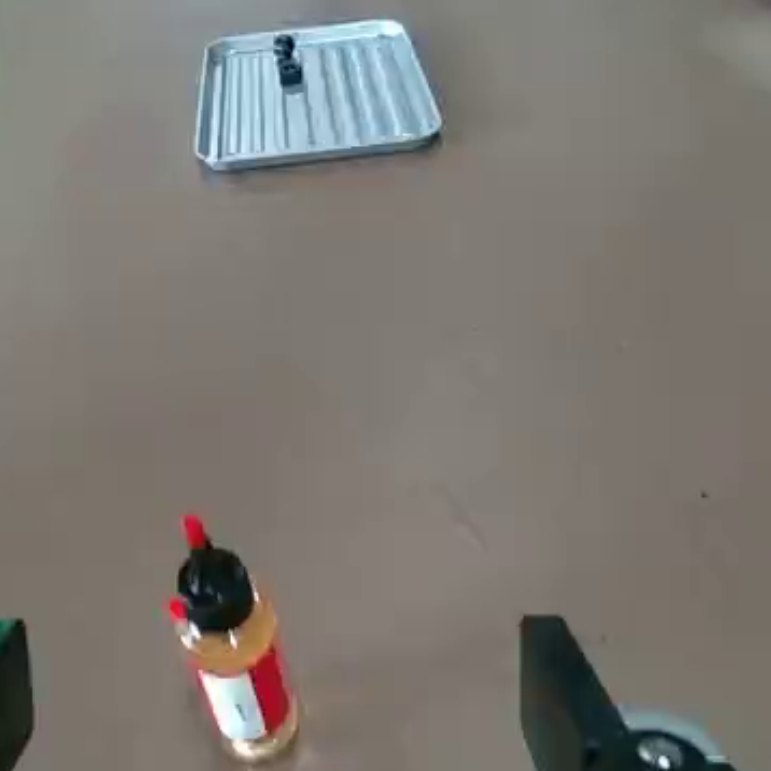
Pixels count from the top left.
Is the gripper going to be short of the bottle at (227, 621) even after moving 7.3 in in the direction it points? True or false?
=> false
is the bottle at (227, 621) on the gripper's right side
True or false?
=> false
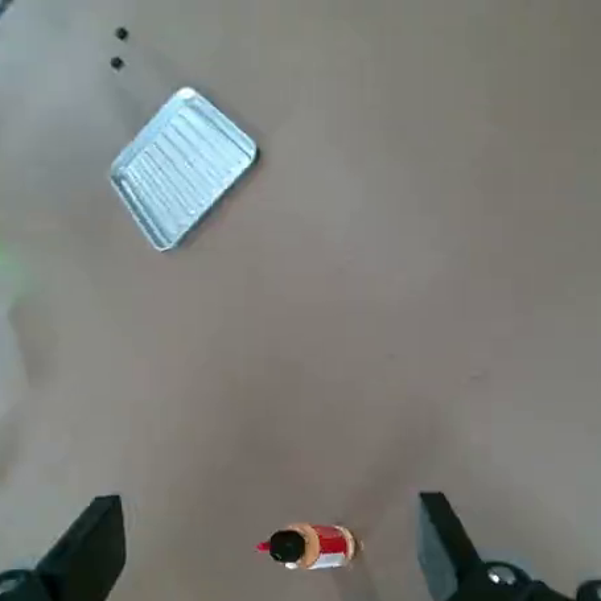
Is the gripper going to be short of the bottle at (303, 546) even after moving 6 in in the direction it points? True or false?
=> true
